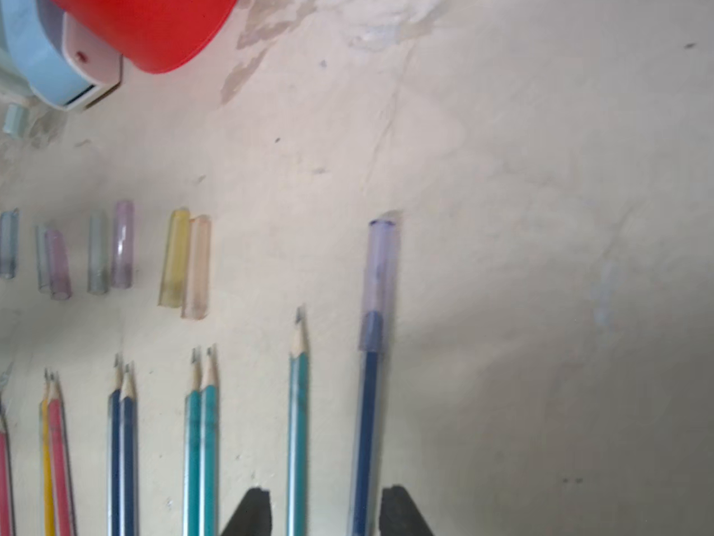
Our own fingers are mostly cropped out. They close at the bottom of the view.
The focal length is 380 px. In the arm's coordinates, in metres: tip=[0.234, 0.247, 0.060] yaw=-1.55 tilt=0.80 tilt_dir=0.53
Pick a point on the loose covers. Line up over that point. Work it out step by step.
Loose covers: pixel (198, 267)
Where the gripper would land: (388, 477)
Gap right in the picture ≈ -0.095 m
Gap up in the picture ≈ 0.086 m
Picture right, in the arm's axes = (cos(yaw), sin(yaw)) = (cos(-1.55), sin(-1.55)) = (0.021, -1.000)
Picture up, in the arm's axes = (-sin(yaw), cos(yaw)) = (1.000, 0.021)
Move = gap right × picture right + gap up × picture up = -0.095 × (0.021, -1.000) + 0.086 × (1.000, 0.021) = (0.084, 0.097) m
Target = tip + move = (0.234, 0.247) + (0.084, 0.097) = (0.318, 0.344) m
Length of the move = √(0.084² + 0.097²) = 0.128 m
Lined up already (within 0.02 m)? 0.128 ≥ 0.02, so no
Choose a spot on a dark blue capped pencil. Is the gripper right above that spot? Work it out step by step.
Dark blue capped pencil: pixel (366, 433)
Where the gripper would land: (388, 477)
Gap right in the picture ≈ -0.007 m
Gap up in the picture ≈ 0.015 m
Picture right, in the arm's axes = (cos(yaw), sin(yaw)) = (cos(-1.55), sin(-1.55)) = (0.021, -1.000)
Picture up, in the arm's axes = (-sin(yaw), cos(yaw)) = (1.000, 0.021)
Move = gap right × picture right + gap up × picture up = -0.007 × (0.021, -1.000) + 0.015 × (1.000, 0.021) = (0.015, 0.007) m
Target = tip + move = (0.234, 0.247) + (0.015, 0.007) = (0.249, 0.254) m
Length of the move = √(0.015² + 0.007²) = 0.017 m
Lined up (within 0.02 m)? 0.017 < 0.02, so yes
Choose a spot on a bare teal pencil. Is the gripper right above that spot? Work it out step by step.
Bare teal pencil: pixel (298, 433)
Where the gripper would land: (388, 477)
Gap right in the picture ≈ -0.036 m
Gap up in the picture ≈ 0.013 m
Picture right, in the arm's axes = (cos(yaw), sin(yaw)) = (cos(-1.55), sin(-1.55)) = (0.021, -1.000)
Picture up, in the arm's axes = (-sin(yaw), cos(yaw)) = (1.000, 0.021)
Move = gap right × picture right + gap up × picture up = -0.036 × (0.021, -1.000) + 0.013 × (1.000, 0.021) = (0.012, 0.036) m
Target = tip + move = (0.234, 0.247) + (0.012, 0.036) = (0.246, 0.283) m
Length of the move = √(0.012² + 0.036²) = 0.038 m
Lined up (within 0.02 m)? 0.038 ≥ 0.02, so no
